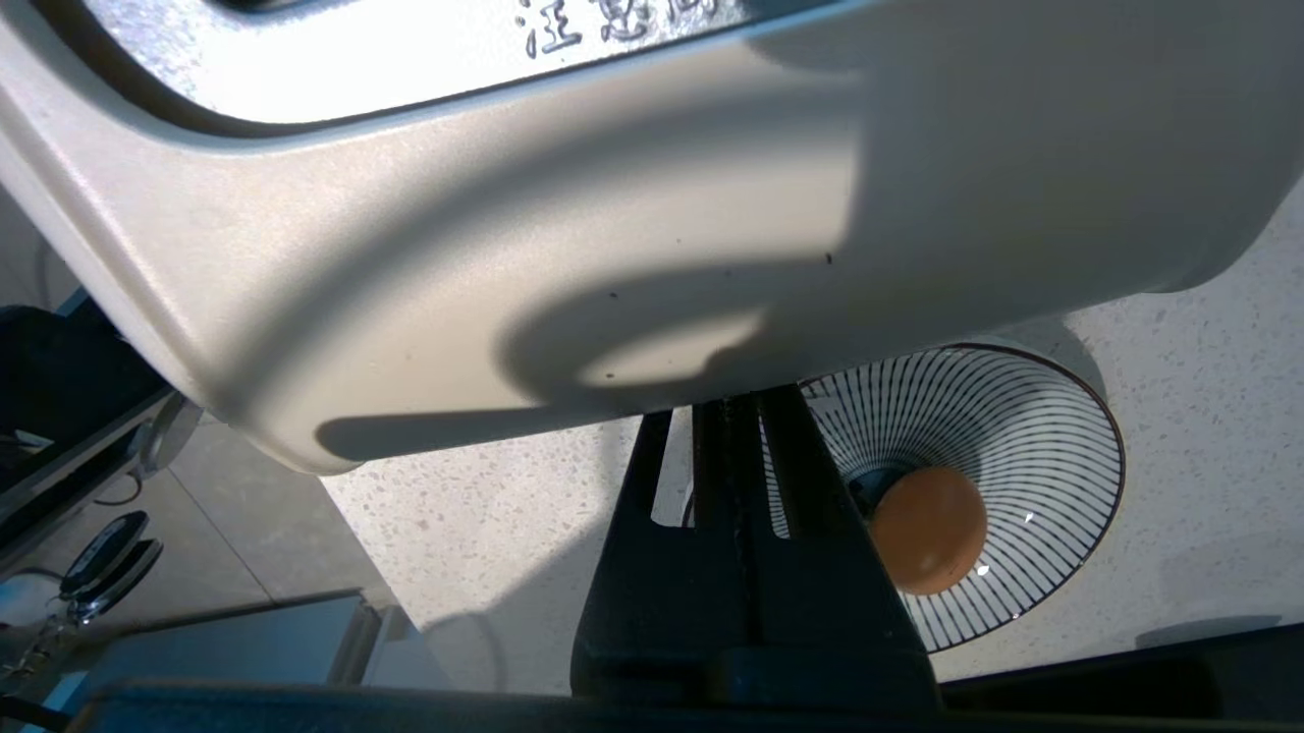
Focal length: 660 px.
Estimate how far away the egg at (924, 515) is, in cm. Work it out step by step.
Real size ~ 4.5 cm
Edges: (905, 476), (957, 582)
Apparent size = sqrt((957 - 905)**2 + (582 - 476)**2) = 118 px
Depth = focal length * real size / apparent size = 660 * 4.5 / 118 = 25.2 cm
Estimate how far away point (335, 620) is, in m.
1.44
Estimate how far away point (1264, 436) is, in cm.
29.8
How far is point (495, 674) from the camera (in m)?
0.36
